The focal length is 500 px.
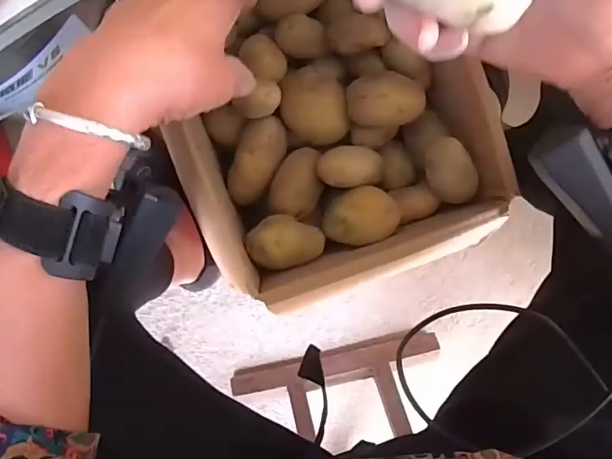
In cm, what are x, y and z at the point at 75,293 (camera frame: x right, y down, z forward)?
(-11.0, 2.7, 21.7)

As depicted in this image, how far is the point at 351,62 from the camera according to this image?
561mm

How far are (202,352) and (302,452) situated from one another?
37.5 cm

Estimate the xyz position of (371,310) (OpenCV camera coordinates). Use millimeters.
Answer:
(92, 114, 697)

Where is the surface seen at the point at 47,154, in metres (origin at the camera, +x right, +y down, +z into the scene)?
(-0.105, -0.032, 0.182)

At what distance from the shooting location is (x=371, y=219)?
509 mm

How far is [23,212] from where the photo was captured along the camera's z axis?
0.18 m

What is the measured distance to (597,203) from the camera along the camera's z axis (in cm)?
22.7

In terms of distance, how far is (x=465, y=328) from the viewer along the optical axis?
0.72m

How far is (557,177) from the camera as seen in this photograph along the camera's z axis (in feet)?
0.76

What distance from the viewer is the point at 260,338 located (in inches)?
27.69

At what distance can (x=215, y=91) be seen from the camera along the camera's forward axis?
0.24 meters

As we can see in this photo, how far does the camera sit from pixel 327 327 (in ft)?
2.31
